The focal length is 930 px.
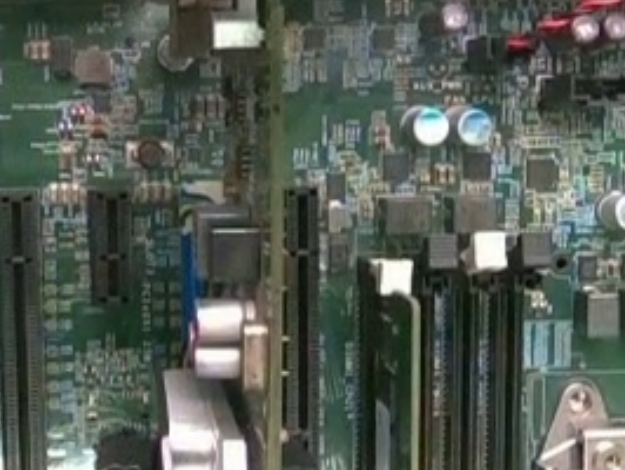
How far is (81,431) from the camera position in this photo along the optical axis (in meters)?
0.21

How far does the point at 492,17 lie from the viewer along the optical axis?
215 mm

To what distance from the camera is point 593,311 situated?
22.3 cm

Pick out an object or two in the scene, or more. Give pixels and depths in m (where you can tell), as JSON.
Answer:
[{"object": "motherboard", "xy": [34, 99], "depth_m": 0.196}, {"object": "gpu", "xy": [210, 452]}]

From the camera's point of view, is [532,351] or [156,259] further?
[532,351]

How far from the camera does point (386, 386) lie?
20.4 cm

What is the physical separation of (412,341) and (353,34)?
0.228 ft

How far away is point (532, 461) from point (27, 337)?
120 mm

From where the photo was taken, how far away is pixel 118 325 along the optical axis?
0.675 feet

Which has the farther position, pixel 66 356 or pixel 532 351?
pixel 532 351

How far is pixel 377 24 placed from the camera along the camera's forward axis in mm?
210

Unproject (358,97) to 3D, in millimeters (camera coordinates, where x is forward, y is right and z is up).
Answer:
(211, 10, 31)

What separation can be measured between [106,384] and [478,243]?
3.40 inches

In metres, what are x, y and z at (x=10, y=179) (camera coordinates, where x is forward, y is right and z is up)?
(0.197, -0.066, 0.012)

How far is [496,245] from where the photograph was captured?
202mm

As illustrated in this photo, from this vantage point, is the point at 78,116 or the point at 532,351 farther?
the point at 532,351

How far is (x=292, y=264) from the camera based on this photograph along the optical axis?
20.5 centimetres

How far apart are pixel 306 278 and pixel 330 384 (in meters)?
0.03
